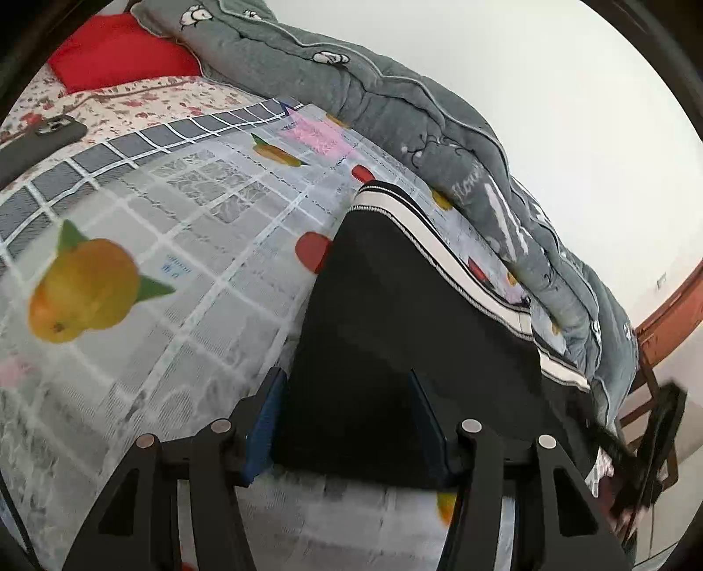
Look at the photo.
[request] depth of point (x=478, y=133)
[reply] 42.9 cm
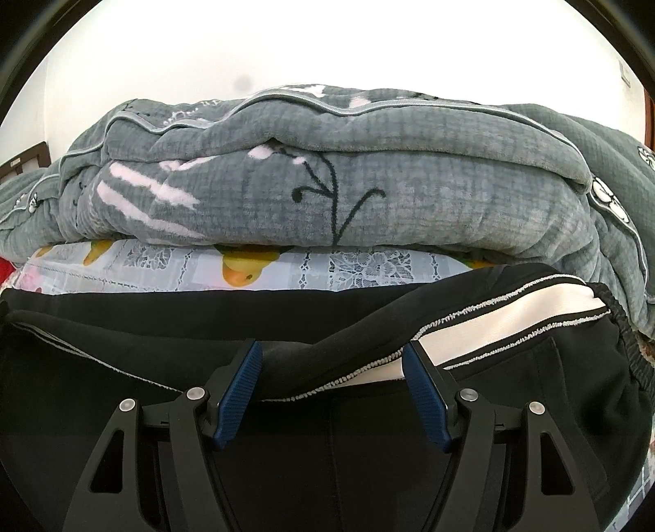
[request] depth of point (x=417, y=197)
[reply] 17.6 cm
